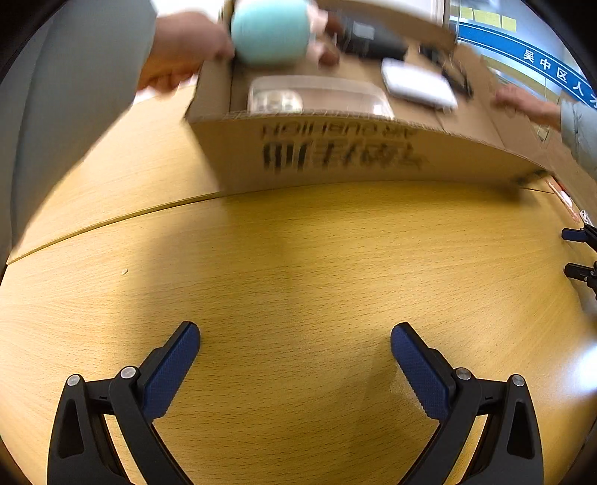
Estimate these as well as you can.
Question: Tell me the distance between the camera and point (156,176). No need to be exact.
Answer: About 17 centimeters

Question: Tell me the distance between the camera and point (191,166). No need to be exact.
Answer: About 18 centimeters

Question: Tell me the distance between the camera and point (440,347). No need to be exact.
Answer: About 10 centimeters

Question: Tell me the distance between the camera and point (343,418). No need to be exact.
Answer: About 9 centimeters

